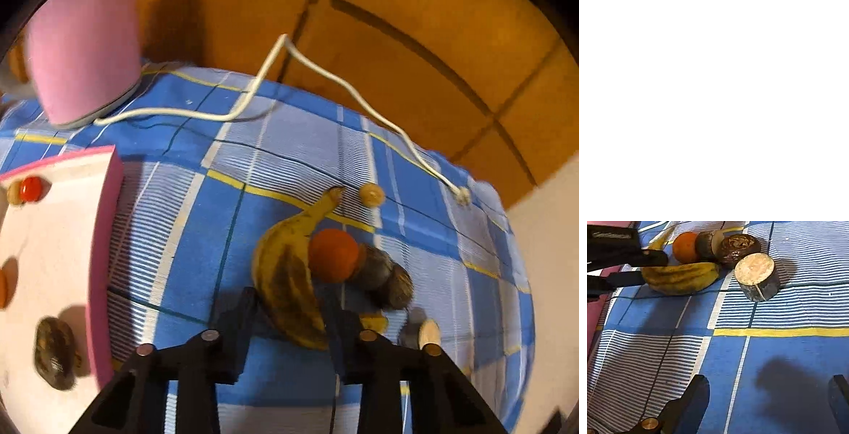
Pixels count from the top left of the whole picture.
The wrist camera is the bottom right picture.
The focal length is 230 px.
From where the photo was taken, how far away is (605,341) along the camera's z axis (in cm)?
26.1

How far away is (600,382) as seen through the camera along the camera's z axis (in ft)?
0.75

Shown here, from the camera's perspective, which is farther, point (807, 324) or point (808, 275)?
point (808, 275)

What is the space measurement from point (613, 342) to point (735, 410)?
0.18 m

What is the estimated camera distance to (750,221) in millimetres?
270

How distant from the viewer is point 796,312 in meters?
0.17

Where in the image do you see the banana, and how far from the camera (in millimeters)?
(684,278), 229 millimeters

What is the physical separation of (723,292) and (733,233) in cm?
10.3

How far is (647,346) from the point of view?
0.736 feet

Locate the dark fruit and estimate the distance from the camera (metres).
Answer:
[738,249], 0.216 metres

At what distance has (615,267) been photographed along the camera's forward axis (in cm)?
35.4

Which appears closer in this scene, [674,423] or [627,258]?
[674,423]

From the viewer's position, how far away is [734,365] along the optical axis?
16.7 cm

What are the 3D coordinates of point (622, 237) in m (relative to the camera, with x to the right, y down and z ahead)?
(-0.081, -0.070, 0.165)

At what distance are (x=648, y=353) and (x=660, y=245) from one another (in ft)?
0.63

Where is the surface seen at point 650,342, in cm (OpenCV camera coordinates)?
(-6.9, 1.6, 22.5)

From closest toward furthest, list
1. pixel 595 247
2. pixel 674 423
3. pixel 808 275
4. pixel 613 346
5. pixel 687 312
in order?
1. pixel 674 423
2. pixel 595 247
3. pixel 808 275
4. pixel 687 312
5. pixel 613 346

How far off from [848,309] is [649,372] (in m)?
0.18

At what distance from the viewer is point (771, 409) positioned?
5.35 inches
